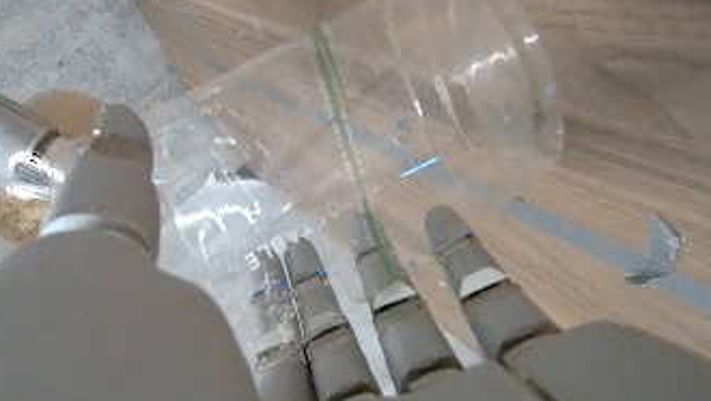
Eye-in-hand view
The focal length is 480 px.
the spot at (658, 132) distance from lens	21 cm
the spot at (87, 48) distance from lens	77 cm
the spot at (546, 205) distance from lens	29 cm
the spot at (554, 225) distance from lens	29 cm
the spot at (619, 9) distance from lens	19 cm
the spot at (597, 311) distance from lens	31 cm
